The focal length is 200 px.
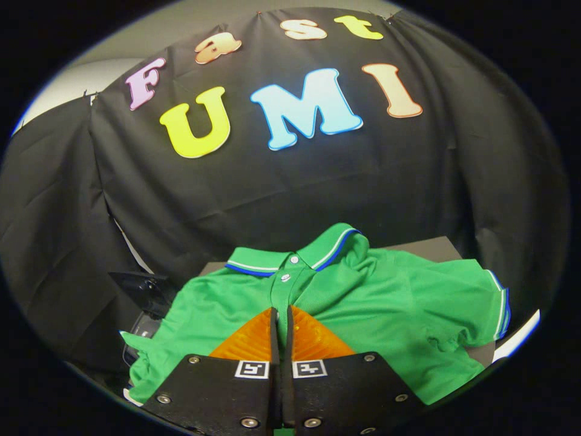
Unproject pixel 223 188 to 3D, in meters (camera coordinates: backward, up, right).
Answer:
(-0.773, 0.143, -0.276)

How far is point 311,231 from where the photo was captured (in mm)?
827

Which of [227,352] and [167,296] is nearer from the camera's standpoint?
[227,352]

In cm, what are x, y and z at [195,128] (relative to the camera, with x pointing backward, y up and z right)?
(-68.3, 43.7, -39.4)

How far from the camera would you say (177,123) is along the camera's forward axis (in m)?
0.67

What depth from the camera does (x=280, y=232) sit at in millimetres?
838

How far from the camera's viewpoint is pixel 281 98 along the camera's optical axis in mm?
616

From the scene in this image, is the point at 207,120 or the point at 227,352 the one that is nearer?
the point at 227,352

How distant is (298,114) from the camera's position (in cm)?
64.1

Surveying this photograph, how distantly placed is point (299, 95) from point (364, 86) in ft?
0.83

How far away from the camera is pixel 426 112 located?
541 millimetres

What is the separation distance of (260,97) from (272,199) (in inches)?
18.85

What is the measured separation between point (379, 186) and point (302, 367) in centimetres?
77.0

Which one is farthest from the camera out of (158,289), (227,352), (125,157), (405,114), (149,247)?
(149,247)

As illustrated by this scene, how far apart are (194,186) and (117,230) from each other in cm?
52.9

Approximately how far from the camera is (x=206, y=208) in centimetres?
80.2

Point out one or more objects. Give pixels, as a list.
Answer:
- green short-sleeved polo shirt [377, 303]
- dark worktop [437, 247]

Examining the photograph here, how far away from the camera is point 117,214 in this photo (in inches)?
28.72
